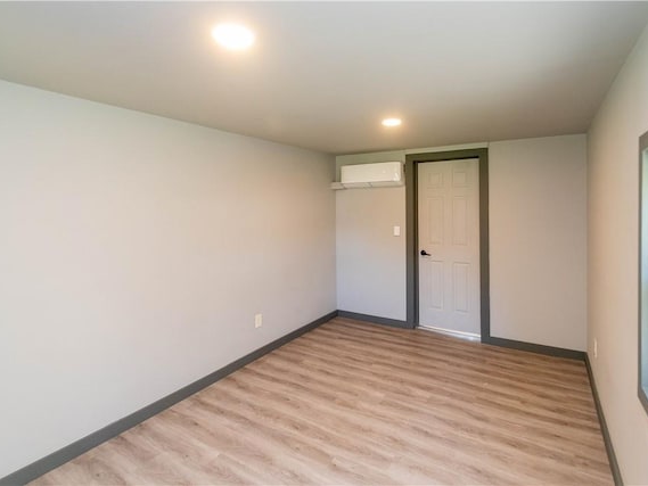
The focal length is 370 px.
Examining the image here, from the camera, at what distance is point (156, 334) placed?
9.04 ft

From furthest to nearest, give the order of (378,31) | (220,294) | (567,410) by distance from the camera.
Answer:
(220,294)
(567,410)
(378,31)

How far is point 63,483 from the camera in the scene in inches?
81.6

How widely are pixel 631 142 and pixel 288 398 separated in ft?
8.77

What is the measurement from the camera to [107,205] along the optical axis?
2.44 m

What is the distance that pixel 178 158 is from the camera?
2879 millimetres

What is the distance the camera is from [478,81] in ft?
6.54

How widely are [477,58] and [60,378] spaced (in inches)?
112

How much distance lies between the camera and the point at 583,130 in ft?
10.4

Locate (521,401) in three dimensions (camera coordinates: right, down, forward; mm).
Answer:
(1495, 1200, 2756)

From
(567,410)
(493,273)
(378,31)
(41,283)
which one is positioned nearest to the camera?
(378,31)

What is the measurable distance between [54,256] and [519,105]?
3.04m

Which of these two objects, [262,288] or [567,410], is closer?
[567,410]

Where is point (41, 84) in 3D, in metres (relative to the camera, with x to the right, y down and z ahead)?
(-1.53, -0.86, 2.06)

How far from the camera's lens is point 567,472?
1.99m

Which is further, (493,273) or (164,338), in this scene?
(493,273)

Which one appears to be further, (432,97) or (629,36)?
(432,97)

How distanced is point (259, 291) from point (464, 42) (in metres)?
2.81

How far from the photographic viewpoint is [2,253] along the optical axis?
1993mm

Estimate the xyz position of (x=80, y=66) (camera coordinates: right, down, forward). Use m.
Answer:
(-1.17, -0.85, 1.82)

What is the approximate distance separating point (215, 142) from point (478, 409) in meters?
2.96

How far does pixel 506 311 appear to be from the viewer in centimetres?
383

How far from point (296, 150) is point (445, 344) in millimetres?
2699
